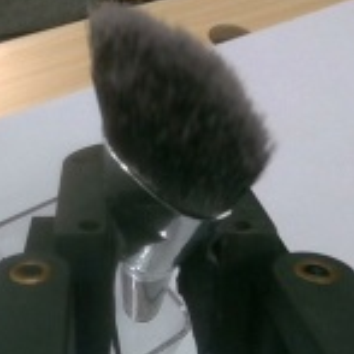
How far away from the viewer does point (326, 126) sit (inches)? Roughly 16.2 in.
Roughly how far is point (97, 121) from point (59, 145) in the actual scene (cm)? Estimated: 3.7 cm.
